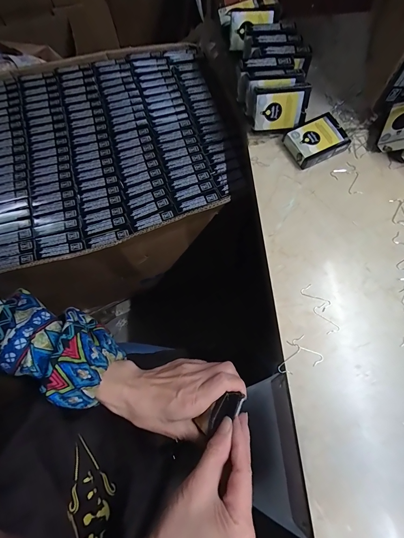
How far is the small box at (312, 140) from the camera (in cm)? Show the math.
Edge pixels: (291, 155), (342, 128)
Real size ≈ 8.1 cm
Size in the image = sqrt((342 - 291)^2 + (155 - 128)^2) = 58 px
Focal length ≈ 280 px
Depth = focal length * real size / size in the image = 280 * 8.1 / 58 = 39.1 cm
